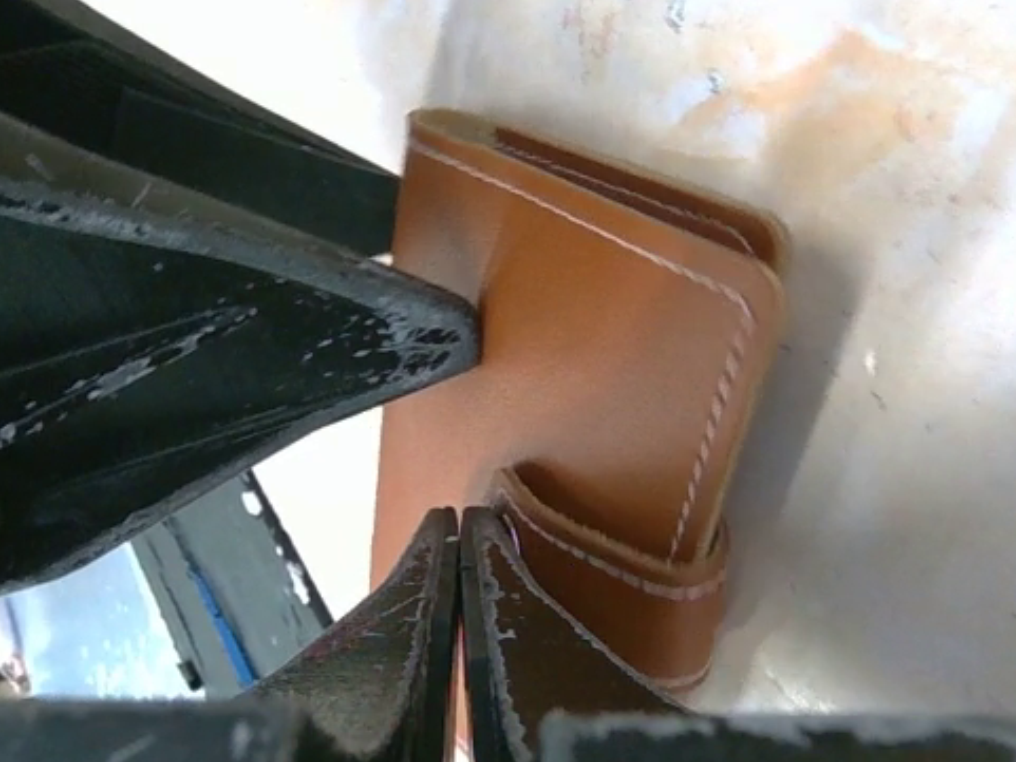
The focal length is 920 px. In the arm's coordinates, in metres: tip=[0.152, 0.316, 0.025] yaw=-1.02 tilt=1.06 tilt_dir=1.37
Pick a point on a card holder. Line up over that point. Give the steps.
Card holder: pixel (617, 269)
Where the gripper would land: (545, 505)
Gap right in the picture ≈ 0.029 m
Gap up in the picture ≈ 0.044 m
Picture right, in the arm's axes = (cos(yaw), sin(yaw)) = (cos(-1.02), sin(-1.02)) = (0.523, -0.852)
Picture up, in the arm's axes = (-sin(yaw), cos(yaw)) = (0.852, 0.523)
Move = gap right × picture right + gap up × picture up = 0.029 × (0.523, -0.852) + 0.044 × (0.852, 0.523) = (0.053, -0.002) m
New position = tip + move = (0.152, 0.316) + (0.053, -0.002) = (0.205, 0.314) m
Length of the move = √(0.053² + (-0.002)²) = 0.053 m
Lined up before the move (within 0.02 m)? 0.053 ≥ 0.02, so no
